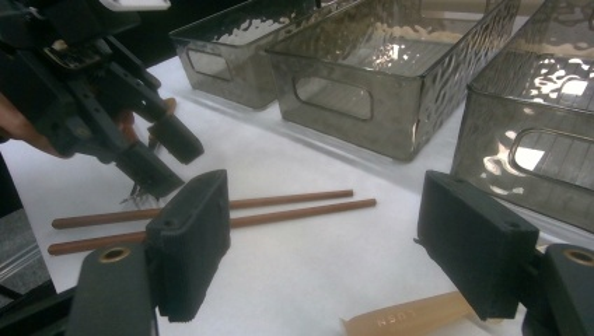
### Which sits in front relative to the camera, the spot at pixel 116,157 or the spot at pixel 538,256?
The spot at pixel 538,256

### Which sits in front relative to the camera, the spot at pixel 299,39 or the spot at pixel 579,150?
The spot at pixel 579,150

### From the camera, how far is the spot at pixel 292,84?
288 millimeters

